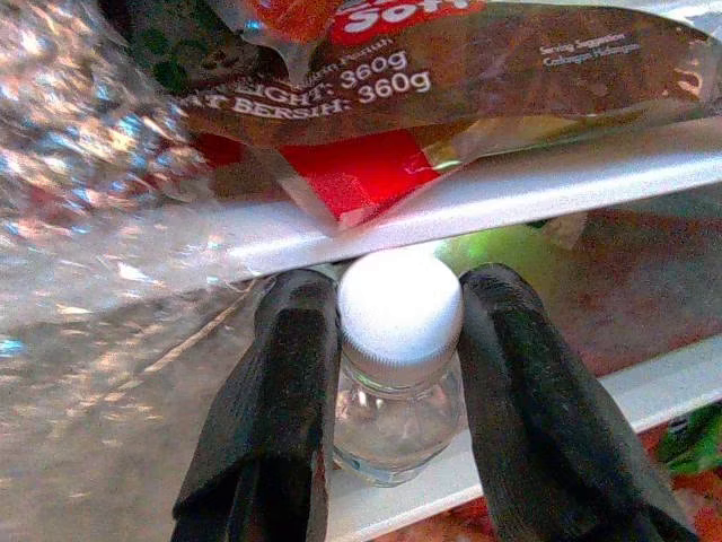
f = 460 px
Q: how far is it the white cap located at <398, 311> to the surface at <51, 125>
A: Approximately 0.074 meters
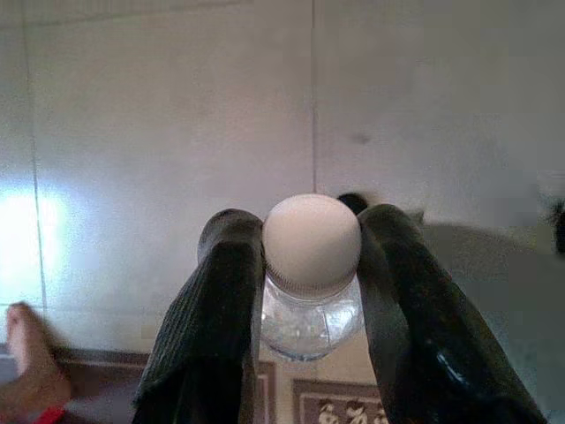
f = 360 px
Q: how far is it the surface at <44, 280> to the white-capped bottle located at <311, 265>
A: Approximately 0.863 meters
